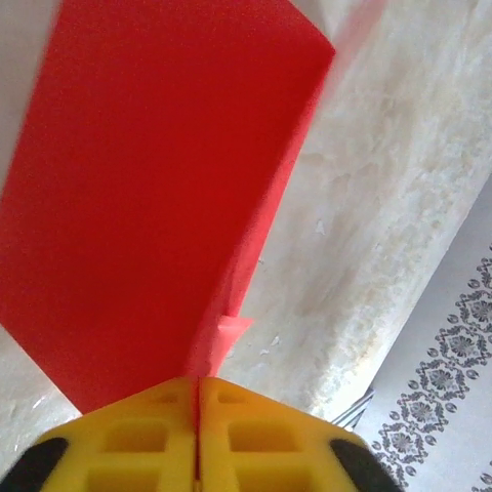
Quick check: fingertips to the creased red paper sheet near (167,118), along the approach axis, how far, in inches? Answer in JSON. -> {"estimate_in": 1.6}
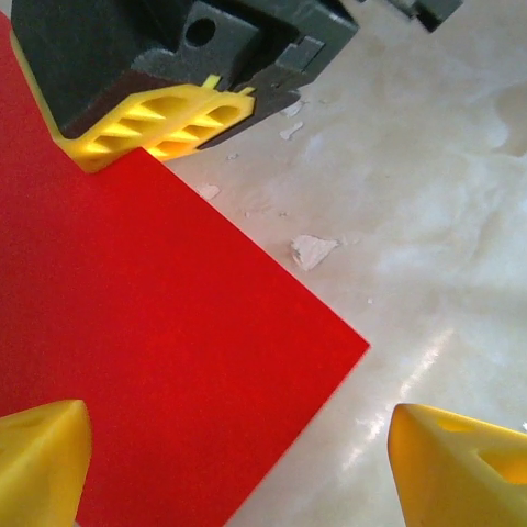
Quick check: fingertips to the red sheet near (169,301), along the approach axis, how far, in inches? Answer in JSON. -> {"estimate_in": 1.4}
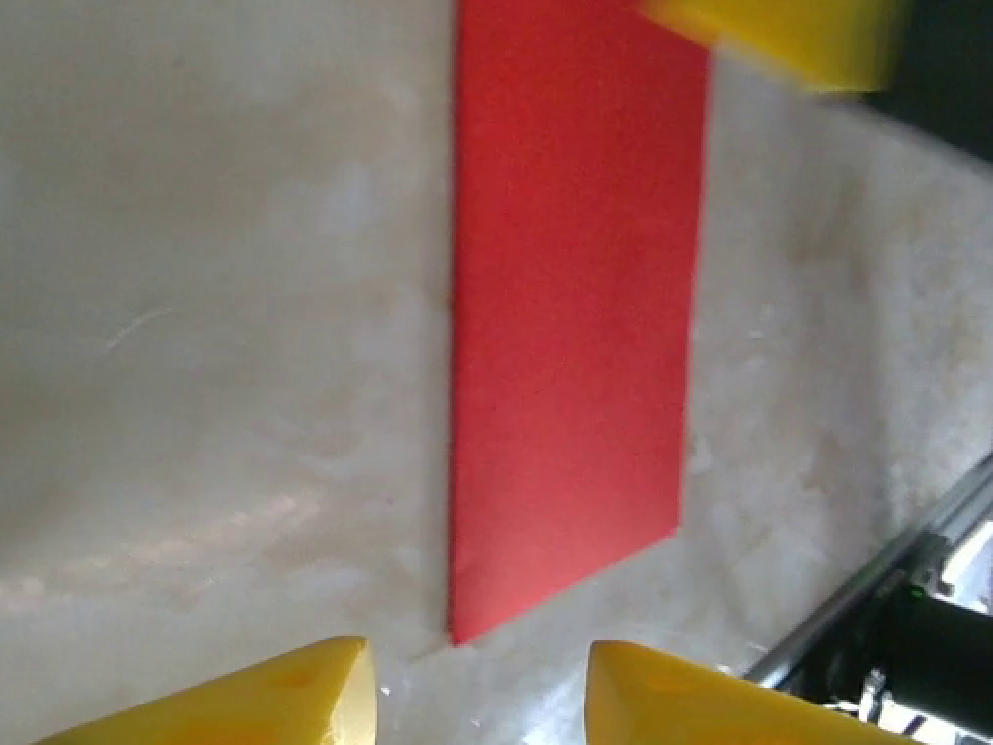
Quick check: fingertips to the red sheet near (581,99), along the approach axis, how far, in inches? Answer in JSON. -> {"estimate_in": 4.7}
